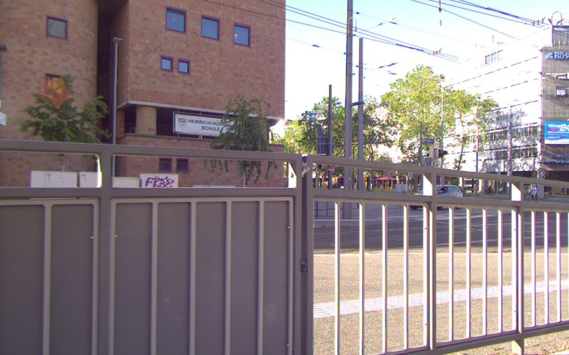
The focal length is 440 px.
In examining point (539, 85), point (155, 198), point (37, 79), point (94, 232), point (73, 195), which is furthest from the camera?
point (539, 85)

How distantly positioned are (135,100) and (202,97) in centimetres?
470

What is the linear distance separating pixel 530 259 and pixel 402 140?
66.9 meters

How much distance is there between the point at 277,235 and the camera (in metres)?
11.3

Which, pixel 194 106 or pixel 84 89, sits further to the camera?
pixel 194 106

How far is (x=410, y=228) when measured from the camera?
43.1 ft

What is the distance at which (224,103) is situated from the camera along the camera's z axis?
87.1 feet

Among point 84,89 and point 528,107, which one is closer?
point 84,89

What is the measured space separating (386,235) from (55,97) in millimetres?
17268

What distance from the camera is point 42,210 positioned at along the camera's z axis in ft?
40.4

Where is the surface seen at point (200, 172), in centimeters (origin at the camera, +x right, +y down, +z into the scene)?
(-600, -34, 3133)

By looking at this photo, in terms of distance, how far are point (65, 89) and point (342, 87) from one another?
13.7 meters

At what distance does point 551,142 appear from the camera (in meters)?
66.5

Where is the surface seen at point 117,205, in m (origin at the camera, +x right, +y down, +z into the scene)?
(-5.05, 0.82, 13.39)

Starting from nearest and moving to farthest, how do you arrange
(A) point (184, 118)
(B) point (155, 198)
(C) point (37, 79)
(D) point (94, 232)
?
(D) point (94, 232) < (B) point (155, 198) < (C) point (37, 79) < (A) point (184, 118)

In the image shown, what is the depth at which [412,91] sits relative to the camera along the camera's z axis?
6584 centimetres

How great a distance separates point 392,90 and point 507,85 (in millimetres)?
18847

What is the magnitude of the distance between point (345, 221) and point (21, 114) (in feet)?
68.6

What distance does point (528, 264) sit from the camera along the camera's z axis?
5.74 m

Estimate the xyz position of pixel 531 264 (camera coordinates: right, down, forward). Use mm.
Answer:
(3247, 1100, 5726)

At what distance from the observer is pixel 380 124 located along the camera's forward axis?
61.7m

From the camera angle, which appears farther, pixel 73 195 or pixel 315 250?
pixel 73 195

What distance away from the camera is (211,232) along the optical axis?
11779 millimetres
